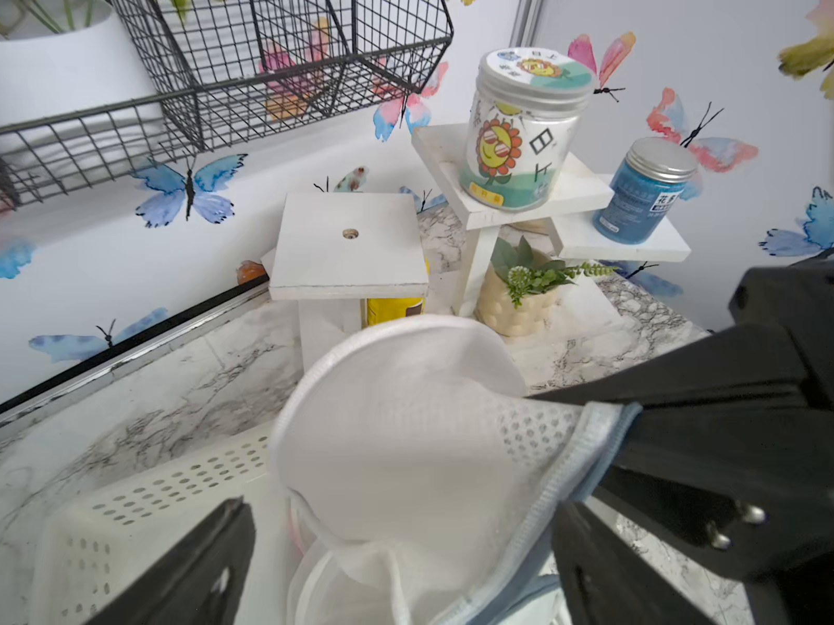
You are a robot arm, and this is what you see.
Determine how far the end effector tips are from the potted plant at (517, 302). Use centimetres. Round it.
37
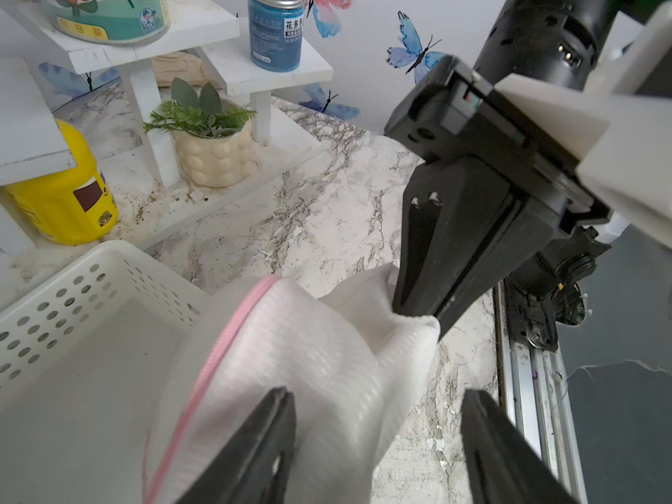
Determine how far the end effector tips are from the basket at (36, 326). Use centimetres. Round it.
34
